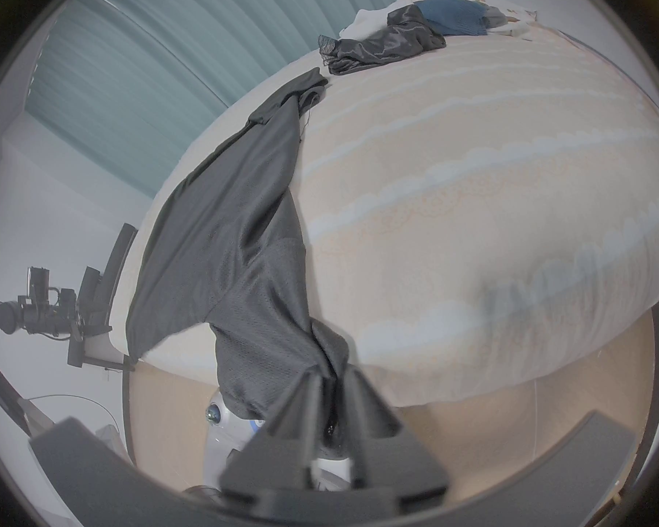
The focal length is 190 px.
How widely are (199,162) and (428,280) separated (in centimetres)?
66.1

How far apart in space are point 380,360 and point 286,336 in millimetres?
48

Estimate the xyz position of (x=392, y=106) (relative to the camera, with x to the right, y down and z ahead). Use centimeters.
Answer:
(6.1, -15.2, 14.6)

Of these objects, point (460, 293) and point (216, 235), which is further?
point (216, 235)

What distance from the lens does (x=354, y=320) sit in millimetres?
91

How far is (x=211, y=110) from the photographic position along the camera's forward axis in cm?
115.2

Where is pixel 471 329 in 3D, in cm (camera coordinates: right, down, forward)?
(6.2, 2.8, 6.8)

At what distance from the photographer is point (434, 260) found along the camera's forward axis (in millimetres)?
83

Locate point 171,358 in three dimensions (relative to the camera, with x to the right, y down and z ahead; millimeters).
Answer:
(-197, 117, 174)

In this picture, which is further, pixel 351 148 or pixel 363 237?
pixel 351 148

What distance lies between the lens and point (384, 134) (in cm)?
13.3

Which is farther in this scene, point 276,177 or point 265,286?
point 276,177

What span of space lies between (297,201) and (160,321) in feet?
0.786

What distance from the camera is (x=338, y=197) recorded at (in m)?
0.126

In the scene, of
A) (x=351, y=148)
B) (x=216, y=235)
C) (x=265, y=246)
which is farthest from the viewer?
(x=216, y=235)

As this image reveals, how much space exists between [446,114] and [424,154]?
57 mm

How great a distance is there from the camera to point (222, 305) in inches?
4.92

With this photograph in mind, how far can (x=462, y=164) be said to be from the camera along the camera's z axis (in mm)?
92

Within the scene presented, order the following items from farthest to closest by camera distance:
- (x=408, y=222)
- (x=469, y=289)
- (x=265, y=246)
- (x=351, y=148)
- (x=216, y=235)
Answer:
(x=216, y=235) → (x=351, y=148) → (x=265, y=246) → (x=408, y=222) → (x=469, y=289)

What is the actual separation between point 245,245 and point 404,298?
0.114 metres

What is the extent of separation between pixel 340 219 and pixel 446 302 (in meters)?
0.077

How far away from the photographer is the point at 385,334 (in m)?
0.083

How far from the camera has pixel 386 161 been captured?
0.120 m
